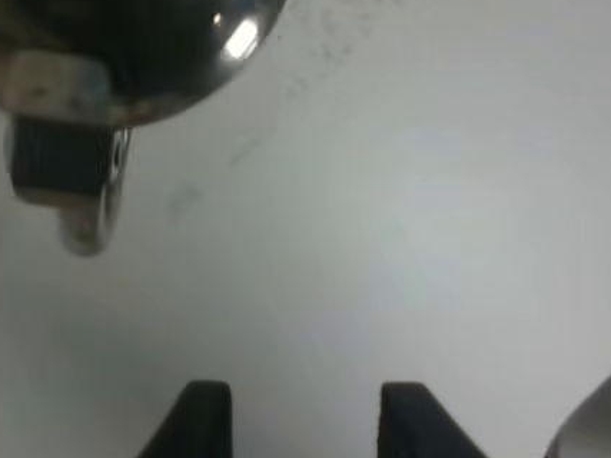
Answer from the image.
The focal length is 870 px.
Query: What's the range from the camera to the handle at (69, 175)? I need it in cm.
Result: 16.4 cm
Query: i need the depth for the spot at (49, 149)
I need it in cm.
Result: 16.3 cm
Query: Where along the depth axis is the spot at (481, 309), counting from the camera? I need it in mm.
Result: 271 mm
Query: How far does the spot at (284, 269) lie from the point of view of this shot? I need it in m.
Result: 0.261 m
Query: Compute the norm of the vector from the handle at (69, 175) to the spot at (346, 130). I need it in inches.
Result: 4.1 in
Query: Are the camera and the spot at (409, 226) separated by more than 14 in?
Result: No
